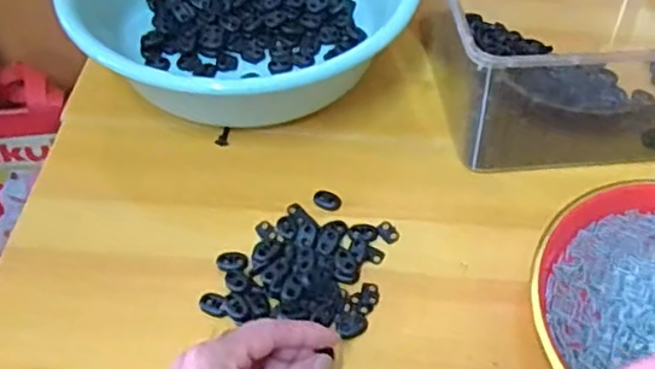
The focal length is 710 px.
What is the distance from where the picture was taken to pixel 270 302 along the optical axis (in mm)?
512

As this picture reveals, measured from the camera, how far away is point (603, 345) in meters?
0.477

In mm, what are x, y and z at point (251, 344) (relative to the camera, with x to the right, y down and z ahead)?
(-43, 91, 423)

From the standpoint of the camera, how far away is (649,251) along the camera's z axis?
0.528 m

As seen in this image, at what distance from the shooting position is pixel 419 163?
2.178 ft

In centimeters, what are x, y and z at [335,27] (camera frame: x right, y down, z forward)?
(0.9, -15.1, 67.3)

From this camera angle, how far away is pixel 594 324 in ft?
1.600

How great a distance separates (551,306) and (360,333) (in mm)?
135

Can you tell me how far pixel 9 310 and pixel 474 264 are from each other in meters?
0.328

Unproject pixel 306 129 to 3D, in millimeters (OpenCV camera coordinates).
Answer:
(-17, -50, 632)

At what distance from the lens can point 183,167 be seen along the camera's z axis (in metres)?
0.607

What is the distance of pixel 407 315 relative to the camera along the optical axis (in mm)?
509

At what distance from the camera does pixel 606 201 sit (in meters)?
0.549

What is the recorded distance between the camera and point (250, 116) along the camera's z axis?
60.2 cm
